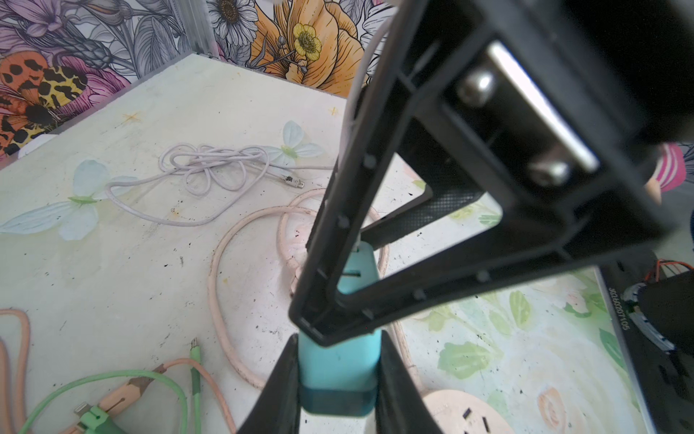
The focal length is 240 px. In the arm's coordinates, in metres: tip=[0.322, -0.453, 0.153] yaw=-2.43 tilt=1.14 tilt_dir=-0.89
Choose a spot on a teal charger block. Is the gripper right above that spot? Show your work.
Teal charger block: at (338, 391)
Spot straight below the gripper: (323, 386)
Offset right in the picture ≈ 0.000 m
Offset up in the picture ≈ -0.013 m
Picture right, in the arm's axes = (cos(yaw), sin(yaw)) = (cos(-2.43), sin(-2.43)) = (-0.757, -0.653)
Picture up, in the arm's axes = (-sin(yaw), cos(yaw)) = (0.653, -0.757)
Move = offset right · picture right + offset up · picture up = 0.000 · (-0.757, -0.653) + (-0.013) · (0.653, -0.757) = (-0.008, 0.010) m
New position = tip + move = (0.322, -0.453) + (-0.008, 0.010) = (0.314, -0.443) m
Length of the move = √((-0.008)² + 0.010²) = 0.013 m
Lined up (within 0.02 m)? 0.013 < 0.02, so yes
